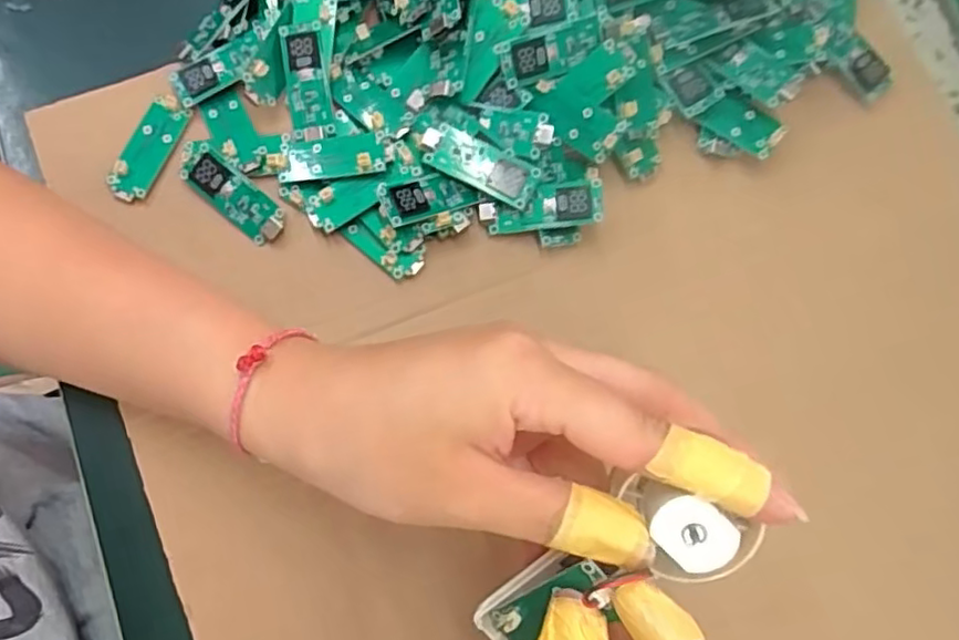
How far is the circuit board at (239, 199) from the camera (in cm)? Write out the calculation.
Opposite edges: (185, 154), (281, 235)
Real size ≈ 5.5 cm
Size in pixels = √((281 - 185)² + (235 - 154)²) = 126 px
Focal length ≈ 680 px
Distance from the camera = focal length × real size / size in pixels = 680 × 5.5 / 126 = 29.7 cm
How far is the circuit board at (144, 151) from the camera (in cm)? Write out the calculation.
Opposite edges: (176, 103), (119, 201)
Real size ≈ 5.0 cm
Size in pixels = √((176 - 119)² + (201 - 103)²) = 113 px
Distance from the camera = focal length × real size / size in pixels = 680 × 5.0 / 113 = 30.1 cm
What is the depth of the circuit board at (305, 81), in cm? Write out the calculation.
Opposite edges: (306, 23), (311, 140)
Real size ≈ 5.2 cm
Size in pixels = √((311 - 306)² + (140 - 23)²) = 117 px
Distance from the camera = focal length × real size / size in pixels = 680 × 5.2 / 117 = 30.2 cm
